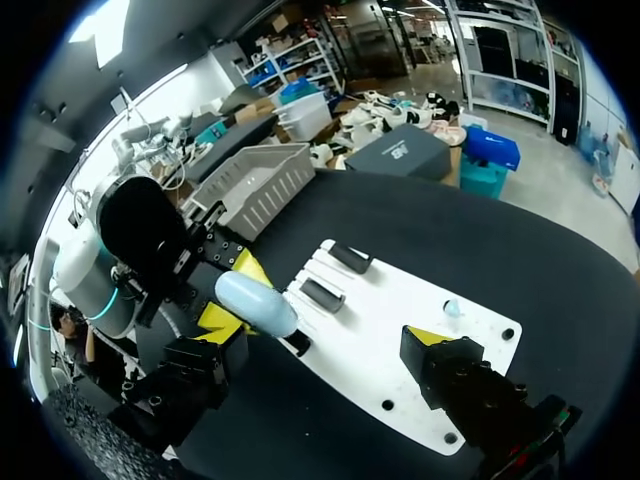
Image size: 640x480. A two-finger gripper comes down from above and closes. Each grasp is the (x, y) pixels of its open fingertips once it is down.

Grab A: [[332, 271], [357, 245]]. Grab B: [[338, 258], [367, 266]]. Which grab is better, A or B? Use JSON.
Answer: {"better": "A", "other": "too_narrow"}

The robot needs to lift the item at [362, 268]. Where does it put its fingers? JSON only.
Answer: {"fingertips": [[342, 275], [361, 249]]}

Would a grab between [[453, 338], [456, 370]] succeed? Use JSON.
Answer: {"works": false, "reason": "misses"}

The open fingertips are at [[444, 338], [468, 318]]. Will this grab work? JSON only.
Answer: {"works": false, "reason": "slips"}

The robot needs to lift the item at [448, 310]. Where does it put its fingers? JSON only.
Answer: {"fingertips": [[435, 307], [464, 322]]}

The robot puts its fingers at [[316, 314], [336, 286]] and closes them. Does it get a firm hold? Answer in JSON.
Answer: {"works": true}

